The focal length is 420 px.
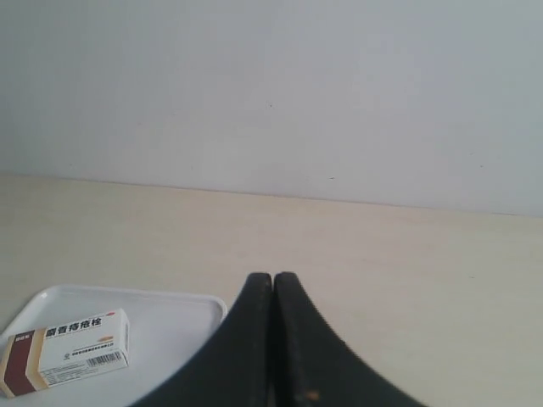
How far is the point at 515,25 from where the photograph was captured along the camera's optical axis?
47.7 centimetres

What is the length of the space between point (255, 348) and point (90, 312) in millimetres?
531

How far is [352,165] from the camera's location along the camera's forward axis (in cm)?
64.5

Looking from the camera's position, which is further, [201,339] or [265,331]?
[201,339]

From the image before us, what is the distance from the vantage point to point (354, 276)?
54.5 centimetres

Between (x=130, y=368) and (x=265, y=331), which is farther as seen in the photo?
(x=130, y=368)

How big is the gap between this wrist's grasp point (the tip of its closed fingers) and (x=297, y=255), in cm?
47.5

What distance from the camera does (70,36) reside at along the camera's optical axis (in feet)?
2.144

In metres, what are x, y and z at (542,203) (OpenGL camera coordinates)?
(0.385, -0.024, -0.597)

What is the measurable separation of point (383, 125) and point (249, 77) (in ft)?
0.666

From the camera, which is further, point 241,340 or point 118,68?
point 118,68

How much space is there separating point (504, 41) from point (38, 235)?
2.381 ft

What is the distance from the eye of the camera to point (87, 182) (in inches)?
32.50

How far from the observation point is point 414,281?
1.737 ft

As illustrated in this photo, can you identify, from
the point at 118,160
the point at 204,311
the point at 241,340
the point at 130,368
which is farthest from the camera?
the point at 118,160

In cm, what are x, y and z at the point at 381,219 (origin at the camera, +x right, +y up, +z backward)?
(17.0, -4.9, -64.1)

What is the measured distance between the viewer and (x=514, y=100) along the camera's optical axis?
525 millimetres

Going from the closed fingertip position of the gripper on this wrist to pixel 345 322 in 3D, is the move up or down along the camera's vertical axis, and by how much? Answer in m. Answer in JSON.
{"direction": "down", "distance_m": 0.125}

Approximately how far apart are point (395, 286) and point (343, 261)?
0.251 ft

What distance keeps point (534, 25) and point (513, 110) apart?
0.344ft

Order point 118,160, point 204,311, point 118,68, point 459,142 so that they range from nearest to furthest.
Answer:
point 204,311
point 459,142
point 118,68
point 118,160

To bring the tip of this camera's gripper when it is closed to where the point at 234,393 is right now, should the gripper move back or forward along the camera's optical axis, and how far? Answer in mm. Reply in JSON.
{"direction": "back", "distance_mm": 57}

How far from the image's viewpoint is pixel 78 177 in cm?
83.8

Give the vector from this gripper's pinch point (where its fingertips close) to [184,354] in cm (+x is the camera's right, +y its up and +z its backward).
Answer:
(-9.6, -15.6, -35.1)

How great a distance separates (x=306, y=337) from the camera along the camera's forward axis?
0.082 m

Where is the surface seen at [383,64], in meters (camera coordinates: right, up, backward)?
(0.145, 0.159, -0.543)

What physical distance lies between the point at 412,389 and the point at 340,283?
0.502ft
